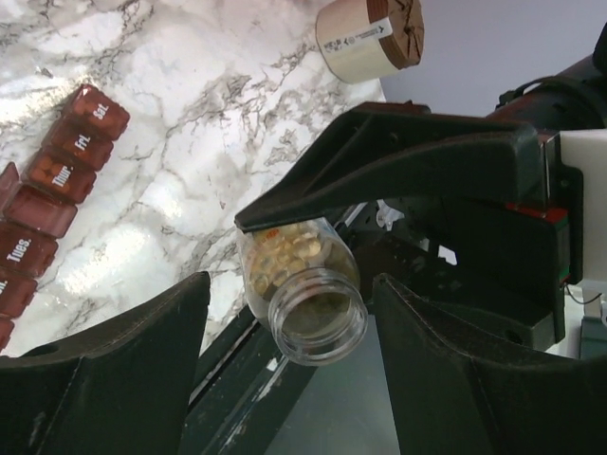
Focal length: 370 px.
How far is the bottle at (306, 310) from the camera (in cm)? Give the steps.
Real size ≈ 6.1 cm
Edges: (292, 224), (316, 365)
Size in the image = √((316 − 292)² + (365 − 224)²) = 143 px
Distance = focal length × real size / size in the image = 370 × 6.1 / 143 = 15.8 cm
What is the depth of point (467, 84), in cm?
62.7
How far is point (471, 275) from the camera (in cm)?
16.8
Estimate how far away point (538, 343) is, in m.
0.142
